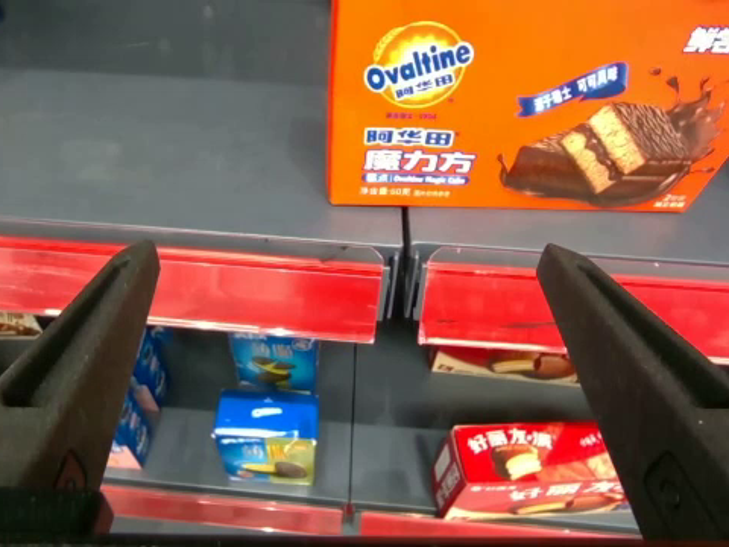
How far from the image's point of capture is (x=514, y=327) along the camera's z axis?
23.7 centimetres

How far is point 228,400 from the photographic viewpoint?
0.463 metres

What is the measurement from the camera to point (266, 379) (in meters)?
0.576

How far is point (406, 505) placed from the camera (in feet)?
1.782

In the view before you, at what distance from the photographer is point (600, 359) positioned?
10.3 centimetres

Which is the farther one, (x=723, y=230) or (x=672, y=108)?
(x=723, y=230)

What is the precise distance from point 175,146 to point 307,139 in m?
0.072

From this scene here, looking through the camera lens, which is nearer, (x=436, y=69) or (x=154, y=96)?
(x=436, y=69)

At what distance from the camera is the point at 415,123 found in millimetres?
212

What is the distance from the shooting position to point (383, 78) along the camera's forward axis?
0.195 meters

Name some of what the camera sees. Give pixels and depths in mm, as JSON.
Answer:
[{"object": "grey shelf", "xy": [107, 154], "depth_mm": 258}]

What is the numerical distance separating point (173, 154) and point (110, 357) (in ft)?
0.644

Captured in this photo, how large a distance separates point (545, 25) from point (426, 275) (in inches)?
4.17

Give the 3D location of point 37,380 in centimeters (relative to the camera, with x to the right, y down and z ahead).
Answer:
(-5.4, 1.8, 7.7)

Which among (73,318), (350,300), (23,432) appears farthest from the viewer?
(350,300)

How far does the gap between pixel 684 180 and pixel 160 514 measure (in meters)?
0.557

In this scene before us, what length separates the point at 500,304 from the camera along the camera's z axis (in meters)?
0.233

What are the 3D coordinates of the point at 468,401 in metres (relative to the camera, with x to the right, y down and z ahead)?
(0.124, 0.156, 0.622)
